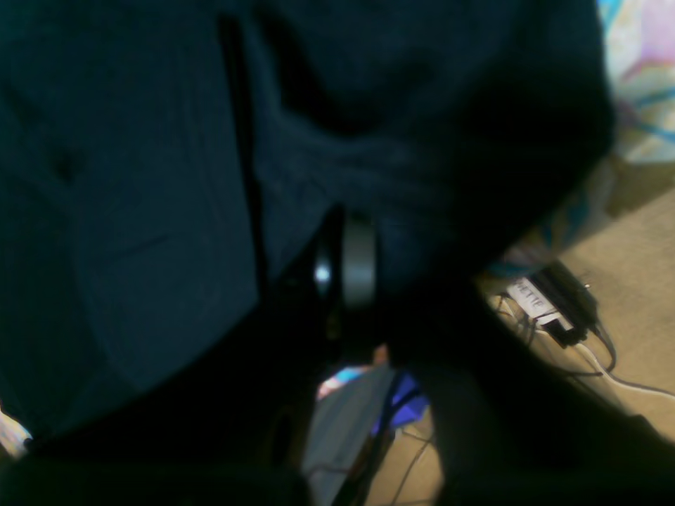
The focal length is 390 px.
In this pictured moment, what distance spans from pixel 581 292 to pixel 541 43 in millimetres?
826

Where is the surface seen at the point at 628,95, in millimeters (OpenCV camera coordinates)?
(62, -34, 76)

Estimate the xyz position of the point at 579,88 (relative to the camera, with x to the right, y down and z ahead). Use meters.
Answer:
(0.051, -0.034, 0.076)

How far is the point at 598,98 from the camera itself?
76 millimetres

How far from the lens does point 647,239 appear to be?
2.112 ft

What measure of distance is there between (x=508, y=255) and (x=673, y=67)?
0.169ft

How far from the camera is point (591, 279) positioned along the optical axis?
721 mm

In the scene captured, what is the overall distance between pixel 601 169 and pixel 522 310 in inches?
33.31

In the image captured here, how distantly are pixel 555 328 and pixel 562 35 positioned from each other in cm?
87.8

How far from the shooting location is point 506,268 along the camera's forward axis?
9.9 cm

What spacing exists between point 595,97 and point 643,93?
0.011m

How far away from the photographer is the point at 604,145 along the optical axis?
0.258 feet

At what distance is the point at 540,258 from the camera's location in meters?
0.096

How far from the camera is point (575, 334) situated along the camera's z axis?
2.592 feet

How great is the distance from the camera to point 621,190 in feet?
0.268

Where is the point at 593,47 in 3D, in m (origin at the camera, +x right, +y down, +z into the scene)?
(0.053, -0.043, 0.075)

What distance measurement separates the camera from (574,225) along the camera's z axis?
88mm
